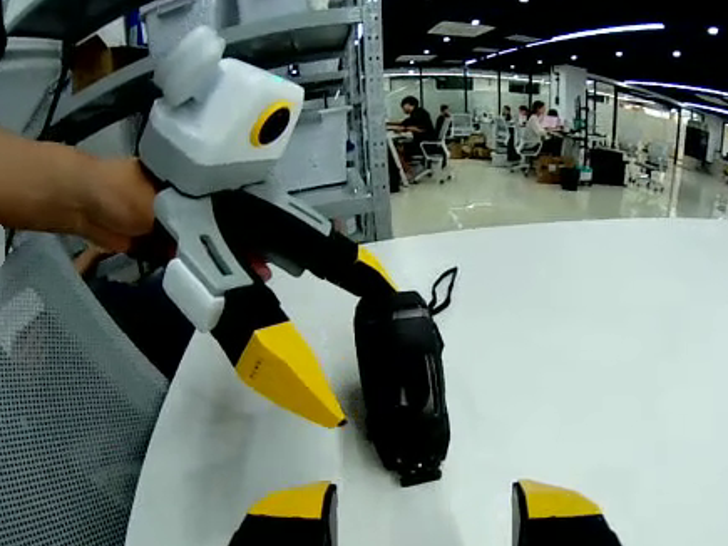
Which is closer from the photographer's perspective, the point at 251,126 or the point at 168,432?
the point at 251,126

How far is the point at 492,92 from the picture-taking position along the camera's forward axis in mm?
5507

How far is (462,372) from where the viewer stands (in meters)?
0.253

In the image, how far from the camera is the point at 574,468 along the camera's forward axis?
0.156 metres

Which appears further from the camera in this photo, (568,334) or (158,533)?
(568,334)

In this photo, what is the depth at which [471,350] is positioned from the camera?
0.273m

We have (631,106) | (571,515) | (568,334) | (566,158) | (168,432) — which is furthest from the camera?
(631,106)

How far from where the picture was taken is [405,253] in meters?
0.475

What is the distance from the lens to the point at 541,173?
13.702ft

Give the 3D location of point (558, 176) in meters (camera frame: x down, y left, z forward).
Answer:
(-1.369, -2.505, 4.088)

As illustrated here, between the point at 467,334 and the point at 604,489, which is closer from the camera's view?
the point at 604,489

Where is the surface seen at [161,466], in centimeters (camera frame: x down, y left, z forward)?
(13.1, 15.7, 20.1)

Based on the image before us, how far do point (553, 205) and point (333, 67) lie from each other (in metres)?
2.614

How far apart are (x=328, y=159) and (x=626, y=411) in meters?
1.071

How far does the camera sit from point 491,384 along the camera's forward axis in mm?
235

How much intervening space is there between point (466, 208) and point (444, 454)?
11.275ft

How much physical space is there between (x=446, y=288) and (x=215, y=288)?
280 mm

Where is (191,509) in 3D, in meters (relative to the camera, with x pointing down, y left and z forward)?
(0.141, 0.118, 0.168)

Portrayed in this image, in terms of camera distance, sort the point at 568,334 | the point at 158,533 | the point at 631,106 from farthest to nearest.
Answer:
the point at 631,106 > the point at 568,334 > the point at 158,533

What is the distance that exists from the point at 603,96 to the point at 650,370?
21.987ft

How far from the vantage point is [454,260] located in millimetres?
437

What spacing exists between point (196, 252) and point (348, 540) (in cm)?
15.9

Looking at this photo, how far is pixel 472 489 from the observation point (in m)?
0.162
